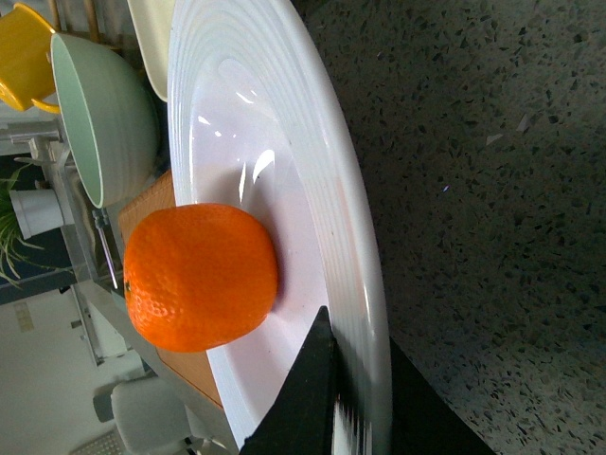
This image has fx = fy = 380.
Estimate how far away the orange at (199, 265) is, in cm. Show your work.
Physical span ≈ 6.1 cm
Endpoints: (194, 204), (208, 349)
Span in the image = √((208 − 194)² + (349 − 204)²) = 146 px
Distance from the camera = focal length × physical span / span in the image = 380 × 6.1 / 146 = 15.9 cm
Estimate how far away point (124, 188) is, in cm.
28.9
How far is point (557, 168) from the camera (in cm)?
9.4
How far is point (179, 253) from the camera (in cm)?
14.7
